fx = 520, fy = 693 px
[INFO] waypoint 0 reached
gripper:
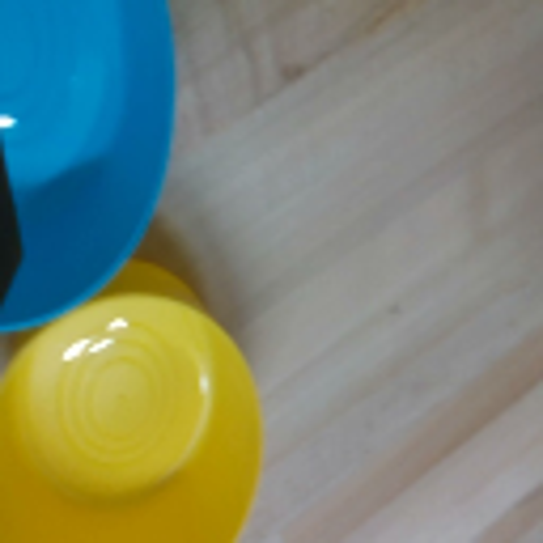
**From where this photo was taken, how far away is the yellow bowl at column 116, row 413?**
About 0.249 m

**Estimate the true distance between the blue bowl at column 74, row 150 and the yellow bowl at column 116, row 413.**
About 0.096 m

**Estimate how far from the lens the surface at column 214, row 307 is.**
About 0.256 m

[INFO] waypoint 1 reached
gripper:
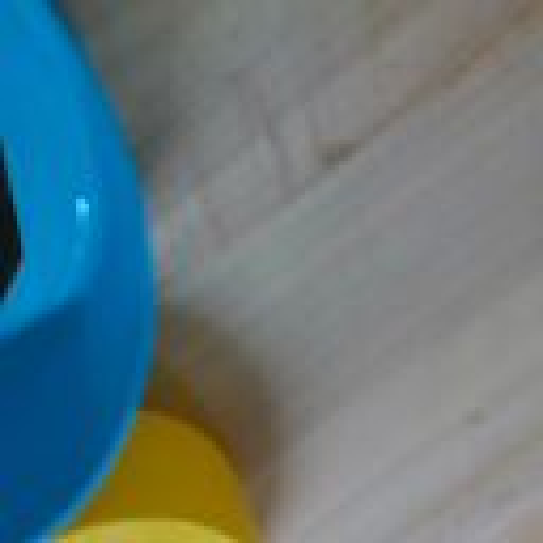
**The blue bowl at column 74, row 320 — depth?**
About 0.148 m

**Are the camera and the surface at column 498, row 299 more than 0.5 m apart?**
No

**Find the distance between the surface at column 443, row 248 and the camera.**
About 0.191 m

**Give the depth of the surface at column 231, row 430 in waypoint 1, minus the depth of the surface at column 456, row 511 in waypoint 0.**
-0.177 m

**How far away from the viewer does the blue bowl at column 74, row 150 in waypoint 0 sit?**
About 0.208 m

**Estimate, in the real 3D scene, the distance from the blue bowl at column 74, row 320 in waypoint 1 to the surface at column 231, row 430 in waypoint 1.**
About 0.072 m

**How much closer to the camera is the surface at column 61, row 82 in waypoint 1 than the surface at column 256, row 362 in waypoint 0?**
0.141 m

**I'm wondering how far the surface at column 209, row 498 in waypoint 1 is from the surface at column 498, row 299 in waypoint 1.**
About 0.125 m

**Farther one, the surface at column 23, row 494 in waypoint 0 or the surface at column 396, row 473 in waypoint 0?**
The surface at column 396, row 473 in waypoint 0

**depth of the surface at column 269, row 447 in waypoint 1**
About 0.205 m

